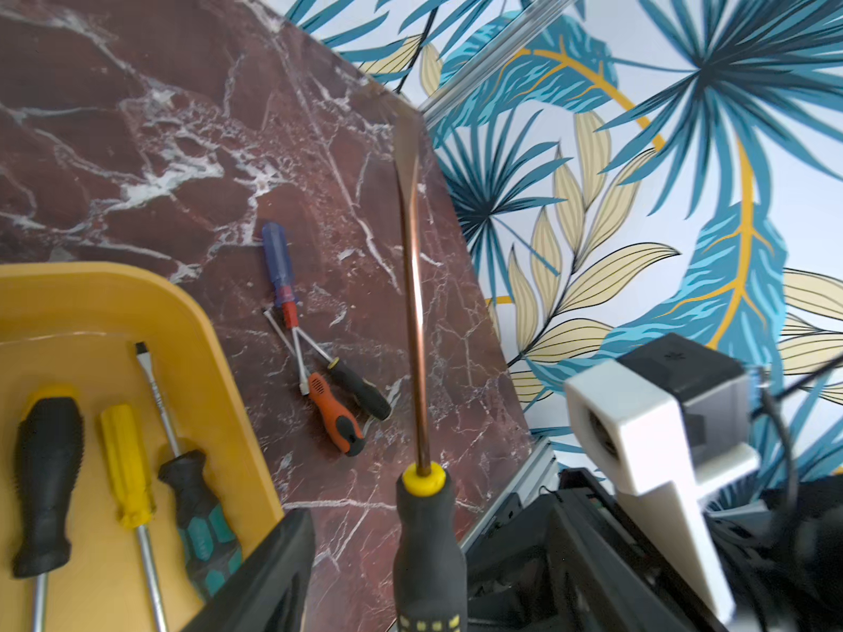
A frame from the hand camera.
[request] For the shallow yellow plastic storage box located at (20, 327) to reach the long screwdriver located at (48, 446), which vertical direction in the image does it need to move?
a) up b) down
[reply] b
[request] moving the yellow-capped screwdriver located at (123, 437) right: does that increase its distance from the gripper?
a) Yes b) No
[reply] b
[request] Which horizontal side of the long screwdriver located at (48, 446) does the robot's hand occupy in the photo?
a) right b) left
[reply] a
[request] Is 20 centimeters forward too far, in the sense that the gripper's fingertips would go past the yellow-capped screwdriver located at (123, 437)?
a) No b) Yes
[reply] b
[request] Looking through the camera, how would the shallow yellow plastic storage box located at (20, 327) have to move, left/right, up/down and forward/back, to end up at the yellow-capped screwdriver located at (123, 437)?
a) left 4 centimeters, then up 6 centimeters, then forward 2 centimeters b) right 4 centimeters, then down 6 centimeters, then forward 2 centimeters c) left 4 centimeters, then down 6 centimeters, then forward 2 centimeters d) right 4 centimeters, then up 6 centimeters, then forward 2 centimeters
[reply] b
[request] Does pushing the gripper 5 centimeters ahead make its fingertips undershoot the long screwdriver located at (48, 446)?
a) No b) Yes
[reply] b
